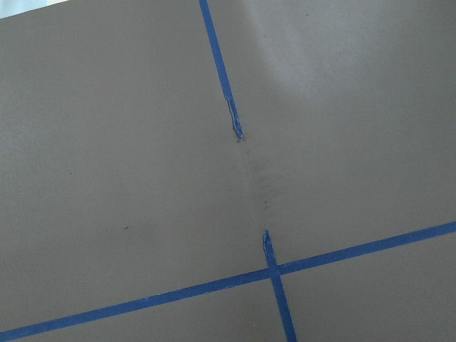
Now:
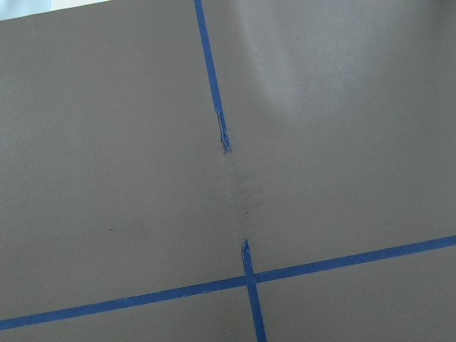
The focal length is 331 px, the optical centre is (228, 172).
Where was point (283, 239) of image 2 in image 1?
[306, 228]
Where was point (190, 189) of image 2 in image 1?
[205, 182]
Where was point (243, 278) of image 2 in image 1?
[266, 271]
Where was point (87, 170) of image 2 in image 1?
[96, 169]
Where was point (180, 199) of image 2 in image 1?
[195, 192]
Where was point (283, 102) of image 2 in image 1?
[296, 83]
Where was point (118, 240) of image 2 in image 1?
[134, 239]
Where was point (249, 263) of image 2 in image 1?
[272, 255]
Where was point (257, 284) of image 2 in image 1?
[281, 276]
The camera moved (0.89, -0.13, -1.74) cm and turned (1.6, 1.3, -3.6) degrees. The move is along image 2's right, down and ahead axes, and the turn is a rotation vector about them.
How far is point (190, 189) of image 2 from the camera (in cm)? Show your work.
In image 1: (205, 182)
Lens distortion: small
Without the rotation = (205, 182) rotated by (-1.6, -1.3, 3.6) degrees = (197, 190)
Parallax in x = 197 − 190 = 7 px, too small to triangulate
Estimated depth ≈ 38.6 cm
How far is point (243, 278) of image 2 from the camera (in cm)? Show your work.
In image 1: (266, 271)
Lens distortion: small
Without the rotation = (266, 271) rotated by (-1.6, -1.3, 3.6) degrees = (252, 283)
Parallax in x = 252 − 243 = 9 px, too small to triangulate
Estimated depth ≈ 35.6 cm
